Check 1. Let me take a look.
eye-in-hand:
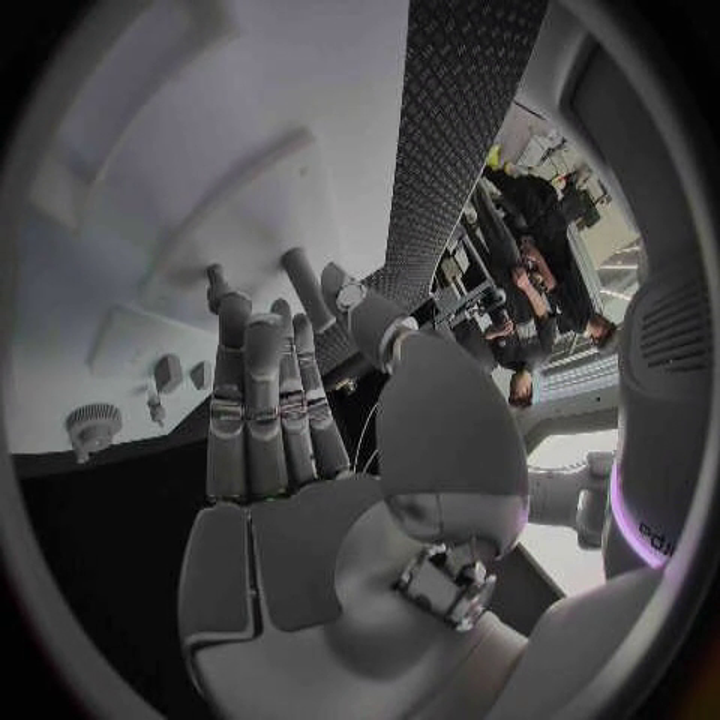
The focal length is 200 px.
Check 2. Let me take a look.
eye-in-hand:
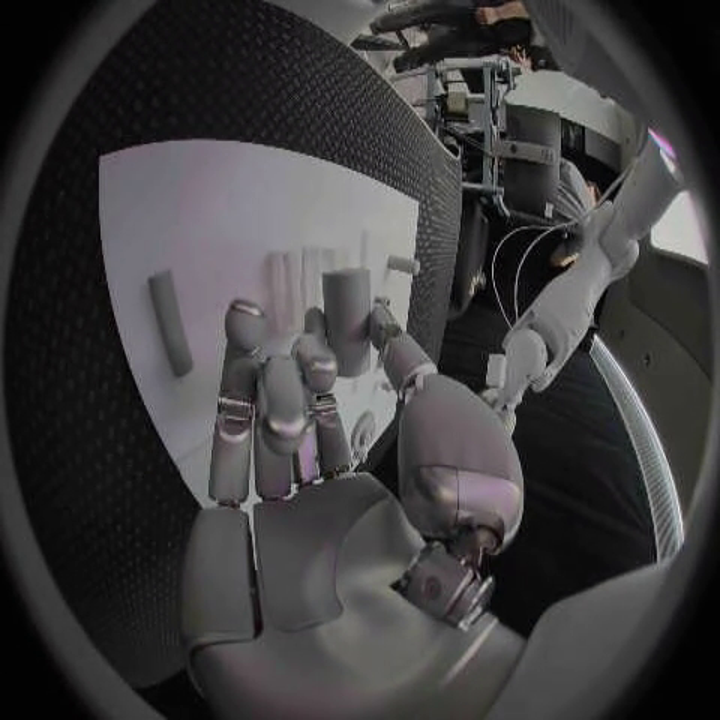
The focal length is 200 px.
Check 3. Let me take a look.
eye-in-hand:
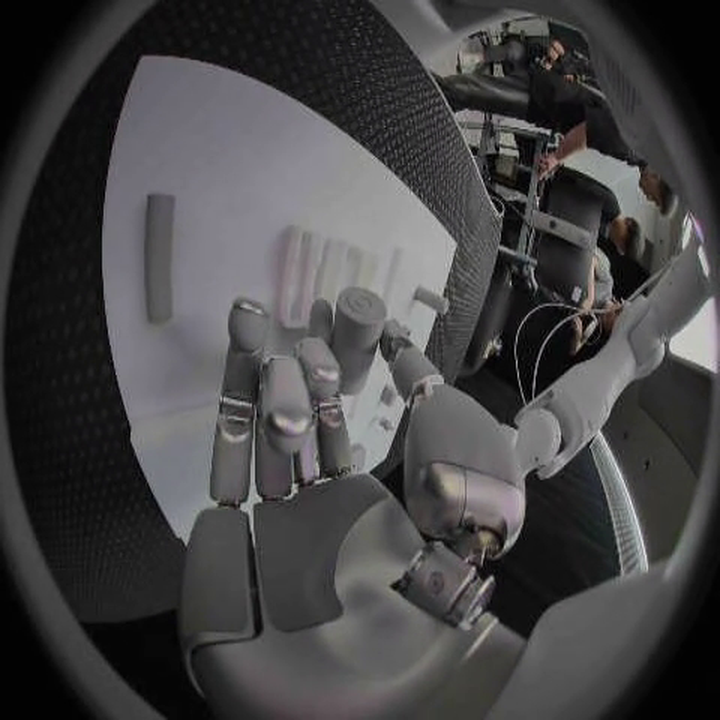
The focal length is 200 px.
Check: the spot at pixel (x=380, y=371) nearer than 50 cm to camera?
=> yep
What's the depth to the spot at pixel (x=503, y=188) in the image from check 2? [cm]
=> 71.7
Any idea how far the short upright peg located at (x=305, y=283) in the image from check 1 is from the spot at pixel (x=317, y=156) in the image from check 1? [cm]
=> 5.6
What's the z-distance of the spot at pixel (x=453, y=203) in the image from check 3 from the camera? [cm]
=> 24.0
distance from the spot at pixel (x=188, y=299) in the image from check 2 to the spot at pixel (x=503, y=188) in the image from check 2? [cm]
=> 125.2
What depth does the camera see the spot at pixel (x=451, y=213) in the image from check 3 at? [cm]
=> 24.8
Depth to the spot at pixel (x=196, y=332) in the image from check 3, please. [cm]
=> 9.8
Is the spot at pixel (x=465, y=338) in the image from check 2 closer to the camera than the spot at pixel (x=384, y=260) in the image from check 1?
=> nope
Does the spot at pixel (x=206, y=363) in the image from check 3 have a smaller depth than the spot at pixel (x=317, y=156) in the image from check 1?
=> nope
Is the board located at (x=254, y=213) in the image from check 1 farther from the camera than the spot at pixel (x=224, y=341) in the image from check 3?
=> nope
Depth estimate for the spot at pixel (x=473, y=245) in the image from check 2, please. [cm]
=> 100.9
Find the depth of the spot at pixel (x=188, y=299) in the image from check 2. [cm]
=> 9.7
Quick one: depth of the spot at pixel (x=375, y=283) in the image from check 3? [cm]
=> 18.6
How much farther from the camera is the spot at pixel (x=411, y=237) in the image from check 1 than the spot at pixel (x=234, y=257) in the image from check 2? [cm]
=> 9.4
